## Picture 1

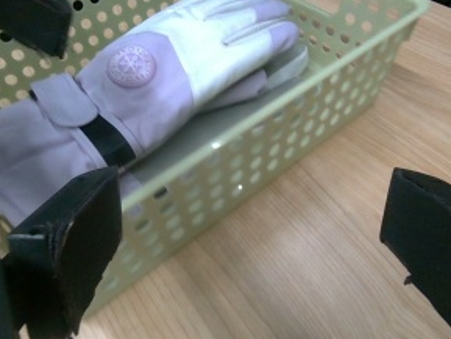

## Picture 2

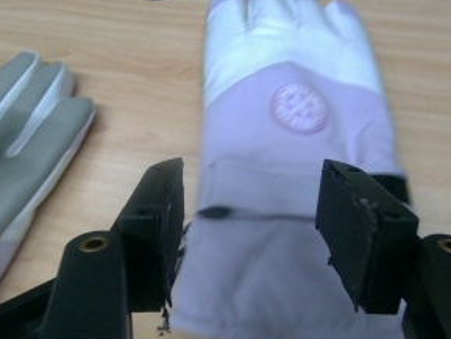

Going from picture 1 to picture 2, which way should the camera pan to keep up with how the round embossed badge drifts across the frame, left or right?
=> right
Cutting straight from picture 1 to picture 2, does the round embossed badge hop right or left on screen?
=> right
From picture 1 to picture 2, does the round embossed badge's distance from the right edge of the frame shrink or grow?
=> shrink
